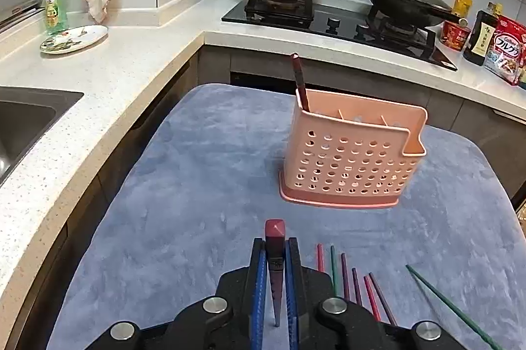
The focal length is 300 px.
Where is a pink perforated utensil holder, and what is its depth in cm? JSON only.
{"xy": [350, 155], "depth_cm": 36.5}
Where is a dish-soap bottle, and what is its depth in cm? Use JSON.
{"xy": [53, 4], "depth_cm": 63.7}
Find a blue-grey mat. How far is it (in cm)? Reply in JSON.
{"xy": [185, 182], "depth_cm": 42.1}
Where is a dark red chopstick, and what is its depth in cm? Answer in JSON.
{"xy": [275, 267], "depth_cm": 12.2}
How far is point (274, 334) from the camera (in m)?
0.286
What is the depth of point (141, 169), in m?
0.428
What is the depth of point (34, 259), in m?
0.254
